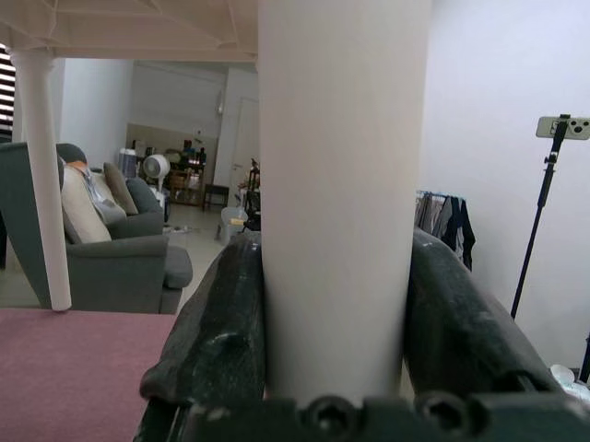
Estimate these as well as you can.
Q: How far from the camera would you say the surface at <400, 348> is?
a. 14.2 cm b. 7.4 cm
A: b.
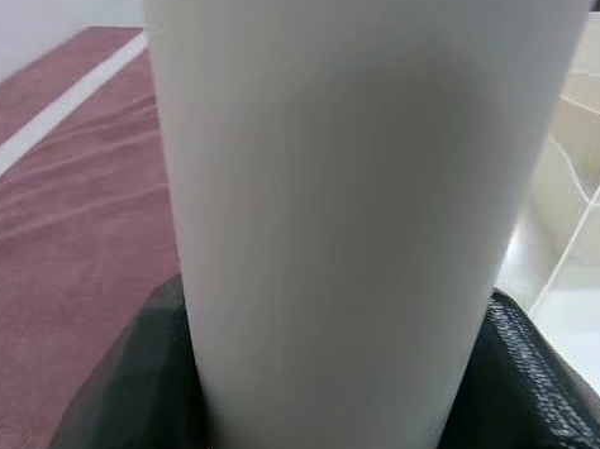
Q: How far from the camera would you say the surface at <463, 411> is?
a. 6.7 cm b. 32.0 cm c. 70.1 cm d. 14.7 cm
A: a.
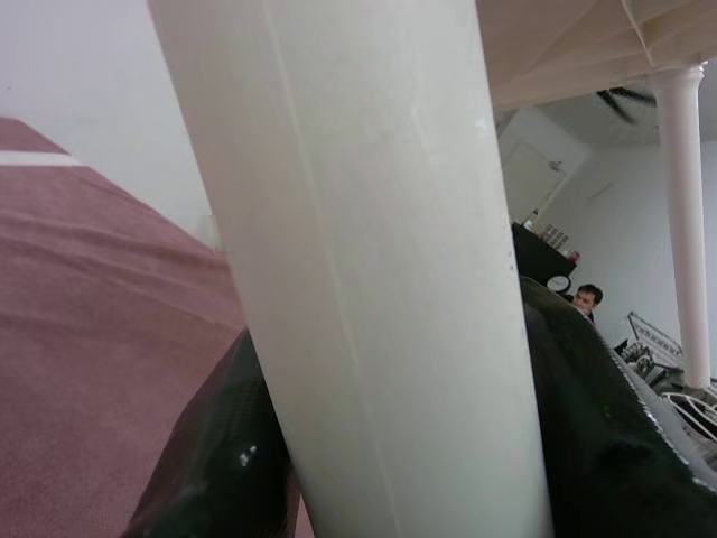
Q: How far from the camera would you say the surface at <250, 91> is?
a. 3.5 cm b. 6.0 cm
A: b.
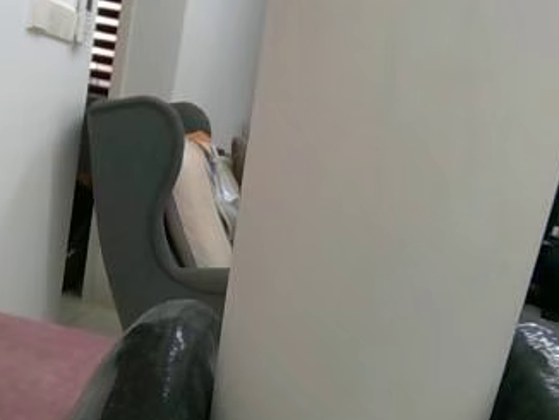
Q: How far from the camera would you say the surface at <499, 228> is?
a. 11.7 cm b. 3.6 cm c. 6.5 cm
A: c.
